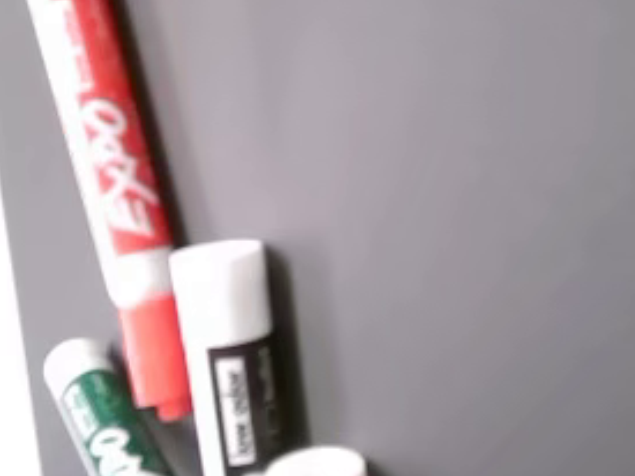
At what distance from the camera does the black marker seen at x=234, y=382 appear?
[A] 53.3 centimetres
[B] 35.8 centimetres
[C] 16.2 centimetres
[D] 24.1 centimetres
[C]
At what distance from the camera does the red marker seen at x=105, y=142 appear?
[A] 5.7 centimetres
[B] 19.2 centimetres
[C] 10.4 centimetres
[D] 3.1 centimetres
[B]
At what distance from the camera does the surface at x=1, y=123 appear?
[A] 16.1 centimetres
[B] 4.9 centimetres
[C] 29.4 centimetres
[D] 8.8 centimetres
[C]
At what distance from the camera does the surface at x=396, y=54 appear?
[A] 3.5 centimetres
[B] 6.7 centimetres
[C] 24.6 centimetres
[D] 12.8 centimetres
[D]
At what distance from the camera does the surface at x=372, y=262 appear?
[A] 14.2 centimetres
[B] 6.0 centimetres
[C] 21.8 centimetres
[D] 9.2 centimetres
[A]
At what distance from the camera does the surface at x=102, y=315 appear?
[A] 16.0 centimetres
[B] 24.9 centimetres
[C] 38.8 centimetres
[B]
